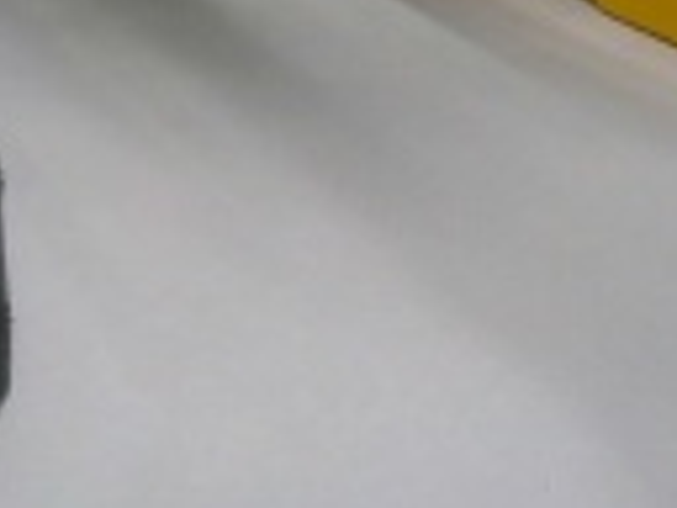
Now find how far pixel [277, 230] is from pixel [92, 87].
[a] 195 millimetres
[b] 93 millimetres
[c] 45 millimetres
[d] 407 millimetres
b

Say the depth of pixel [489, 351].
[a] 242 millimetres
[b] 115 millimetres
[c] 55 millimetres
a

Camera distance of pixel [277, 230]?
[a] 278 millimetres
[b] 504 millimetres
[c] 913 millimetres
a

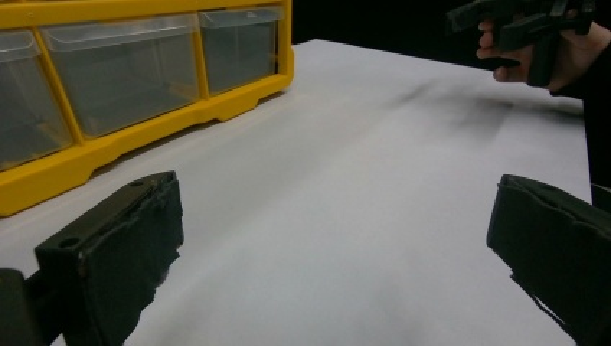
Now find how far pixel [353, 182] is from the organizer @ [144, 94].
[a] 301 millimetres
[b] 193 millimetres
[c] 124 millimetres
b

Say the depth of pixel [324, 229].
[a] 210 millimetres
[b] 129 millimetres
a

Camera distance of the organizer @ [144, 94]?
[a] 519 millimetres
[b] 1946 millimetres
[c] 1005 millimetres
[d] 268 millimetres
d

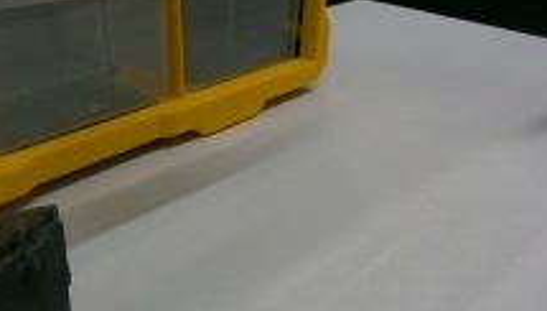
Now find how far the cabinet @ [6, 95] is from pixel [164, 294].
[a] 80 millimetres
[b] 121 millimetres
b

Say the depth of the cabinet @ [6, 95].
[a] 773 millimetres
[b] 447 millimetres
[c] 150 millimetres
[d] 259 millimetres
d

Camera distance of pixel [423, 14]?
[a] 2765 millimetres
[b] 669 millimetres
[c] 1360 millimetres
b

